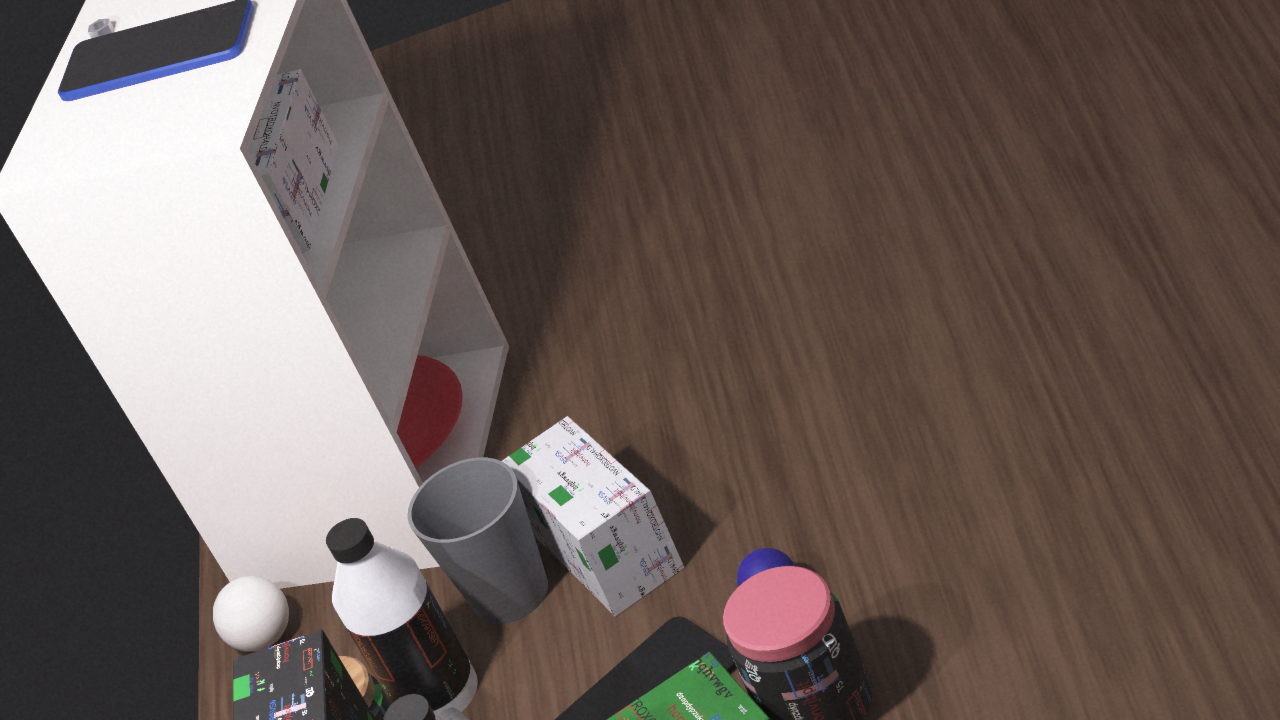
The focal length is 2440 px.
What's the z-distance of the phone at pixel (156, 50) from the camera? About 1.71 metres
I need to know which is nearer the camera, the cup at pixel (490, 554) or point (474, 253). The cup at pixel (490, 554)
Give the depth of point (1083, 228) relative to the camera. About 1.91 metres
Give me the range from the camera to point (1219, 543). About 1.63 metres
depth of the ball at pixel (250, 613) About 1.81 metres
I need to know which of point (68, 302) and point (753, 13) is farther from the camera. Point (753, 13)
